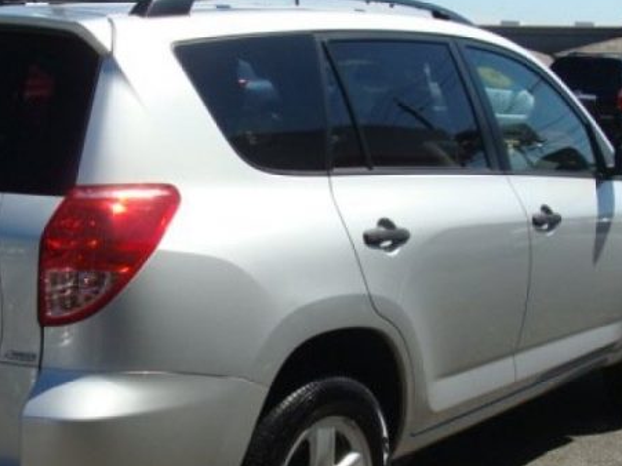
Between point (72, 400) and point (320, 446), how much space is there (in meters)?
0.92

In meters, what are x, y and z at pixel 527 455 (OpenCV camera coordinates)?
(0.93, 0.96, 5.18)

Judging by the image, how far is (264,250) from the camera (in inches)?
126

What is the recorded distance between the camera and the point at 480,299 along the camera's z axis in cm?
411

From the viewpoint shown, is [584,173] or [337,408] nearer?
[337,408]

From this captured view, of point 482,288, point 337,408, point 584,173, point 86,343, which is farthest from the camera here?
point 584,173

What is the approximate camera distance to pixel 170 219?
3.01m

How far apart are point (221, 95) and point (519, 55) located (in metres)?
1.92

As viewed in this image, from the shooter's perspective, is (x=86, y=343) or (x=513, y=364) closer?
(x=86, y=343)

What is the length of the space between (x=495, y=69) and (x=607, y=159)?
2.65 feet

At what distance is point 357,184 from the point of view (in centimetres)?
367

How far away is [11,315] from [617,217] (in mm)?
2950

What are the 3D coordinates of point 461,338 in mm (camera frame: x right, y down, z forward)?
(504, 355, 4044)

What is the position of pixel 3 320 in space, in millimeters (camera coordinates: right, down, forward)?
(-776, 221, 2948)

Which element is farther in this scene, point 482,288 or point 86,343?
point 482,288

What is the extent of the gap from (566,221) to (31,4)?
2.19 m

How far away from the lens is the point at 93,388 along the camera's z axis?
2858 millimetres

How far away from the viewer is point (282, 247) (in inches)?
128

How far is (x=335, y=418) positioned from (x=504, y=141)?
59.8 inches

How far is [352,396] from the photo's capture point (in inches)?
139

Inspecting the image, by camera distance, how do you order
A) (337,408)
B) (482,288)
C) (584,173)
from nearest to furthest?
(337,408) < (482,288) < (584,173)

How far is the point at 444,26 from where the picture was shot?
14.7 feet

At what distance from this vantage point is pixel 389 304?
3.64 metres
